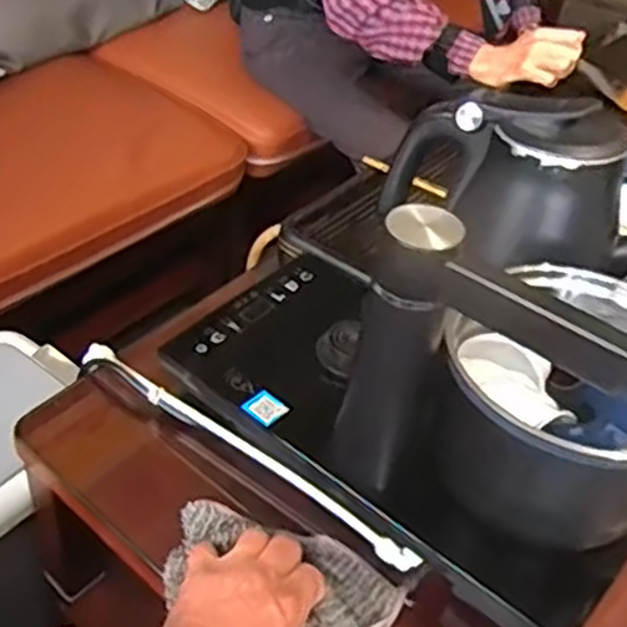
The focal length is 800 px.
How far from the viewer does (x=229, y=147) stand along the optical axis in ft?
4.17

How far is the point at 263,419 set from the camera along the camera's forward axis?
2.072ft

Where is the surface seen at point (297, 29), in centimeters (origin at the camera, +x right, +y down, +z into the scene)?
(-2.9, -47.5, 134.1)

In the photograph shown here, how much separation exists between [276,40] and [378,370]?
3.161 feet

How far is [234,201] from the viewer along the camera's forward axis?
1375 millimetres

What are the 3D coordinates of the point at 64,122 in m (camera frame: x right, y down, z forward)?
(-0.386, -0.297, 1.199)

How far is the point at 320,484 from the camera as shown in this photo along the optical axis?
0.64 metres

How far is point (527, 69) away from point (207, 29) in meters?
0.65

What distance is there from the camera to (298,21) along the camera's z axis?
52.67 inches

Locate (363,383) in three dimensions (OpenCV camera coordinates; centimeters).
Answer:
(3.2, 4.7, 55.6)

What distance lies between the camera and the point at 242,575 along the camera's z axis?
51.7cm

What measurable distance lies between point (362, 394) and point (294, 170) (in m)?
0.89

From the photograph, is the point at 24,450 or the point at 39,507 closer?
the point at 24,450

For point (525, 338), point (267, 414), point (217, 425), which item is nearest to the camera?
point (525, 338)

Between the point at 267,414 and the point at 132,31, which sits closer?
the point at 267,414

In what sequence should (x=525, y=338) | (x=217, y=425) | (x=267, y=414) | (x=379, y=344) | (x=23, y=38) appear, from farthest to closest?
(x=23, y=38) → (x=217, y=425) → (x=267, y=414) → (x=379, y=344) → (x=525, y=338)

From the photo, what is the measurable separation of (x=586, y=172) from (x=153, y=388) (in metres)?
0.39

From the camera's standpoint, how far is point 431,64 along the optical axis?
117.4cm

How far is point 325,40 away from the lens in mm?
1304

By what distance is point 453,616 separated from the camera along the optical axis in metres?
0.61

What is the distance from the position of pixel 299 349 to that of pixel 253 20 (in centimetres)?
87.6

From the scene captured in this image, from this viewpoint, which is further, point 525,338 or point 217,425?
point 217,425

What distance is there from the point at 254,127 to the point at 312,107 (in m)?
0.11
